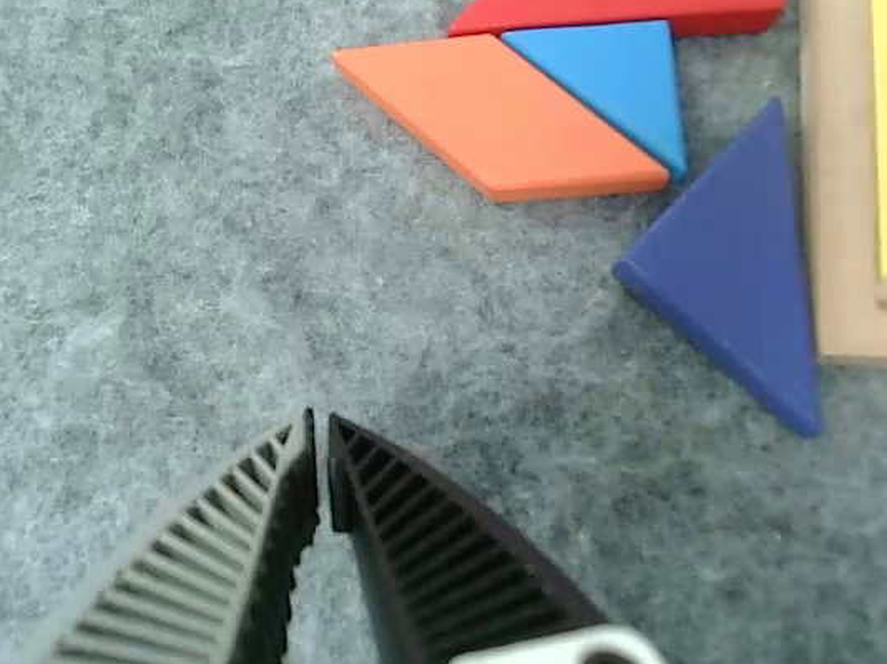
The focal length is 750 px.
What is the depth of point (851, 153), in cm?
14.3
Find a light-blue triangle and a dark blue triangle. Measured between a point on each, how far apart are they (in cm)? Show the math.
Light-blue triangle: at (618, 65), depth ≈ 15.1 cm
Dark blue triangle: at (718, 264), depth ≈ 14.1 cm
Difference in the image plane ≈ 4.4 cm
Depth difference = 15.1 - 14.1 = 1.0 cm
Distance = √(difference in the image plane² + depth difference²) = √(4.4² + 1.0²) = 4.5 cm
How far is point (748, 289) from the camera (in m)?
0.140
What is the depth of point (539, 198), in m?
0.155
